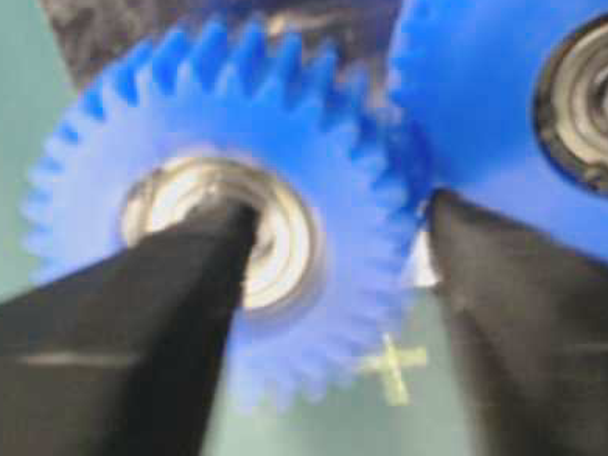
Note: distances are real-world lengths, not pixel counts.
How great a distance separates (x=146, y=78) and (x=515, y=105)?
0.199 ft

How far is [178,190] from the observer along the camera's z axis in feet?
0.56

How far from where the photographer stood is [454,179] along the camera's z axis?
174 mm

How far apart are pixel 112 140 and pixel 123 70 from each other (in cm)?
1.2

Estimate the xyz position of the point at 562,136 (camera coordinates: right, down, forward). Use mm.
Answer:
(43, -15, 169)

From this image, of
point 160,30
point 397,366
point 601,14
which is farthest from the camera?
point 397,366

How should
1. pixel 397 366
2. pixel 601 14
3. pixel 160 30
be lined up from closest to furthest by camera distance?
pixel 601 14 < pixel 160 30 < pixel 397 366

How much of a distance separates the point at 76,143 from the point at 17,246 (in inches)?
4.45

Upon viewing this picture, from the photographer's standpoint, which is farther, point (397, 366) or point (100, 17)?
point (397, 366)

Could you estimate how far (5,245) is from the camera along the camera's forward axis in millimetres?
274

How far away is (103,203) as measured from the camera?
172 mm

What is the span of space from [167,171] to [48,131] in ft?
0.32

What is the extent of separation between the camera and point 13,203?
0.879ft

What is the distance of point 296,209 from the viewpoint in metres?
0.17

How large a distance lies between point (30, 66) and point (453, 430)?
147 mm

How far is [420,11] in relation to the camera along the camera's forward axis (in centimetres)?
16.4

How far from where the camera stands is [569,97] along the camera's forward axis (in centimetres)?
16.5

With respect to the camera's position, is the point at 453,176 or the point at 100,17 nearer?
the point at 453,176

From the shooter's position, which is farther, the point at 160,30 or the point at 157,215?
the point at 160,30

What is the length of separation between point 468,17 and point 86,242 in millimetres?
74

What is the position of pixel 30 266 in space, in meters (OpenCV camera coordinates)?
(-0.074, 0.011, 0.276)

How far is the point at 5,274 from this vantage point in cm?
27.9

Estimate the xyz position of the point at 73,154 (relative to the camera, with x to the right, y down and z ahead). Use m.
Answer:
(-0.038, -0.012, 0.169)
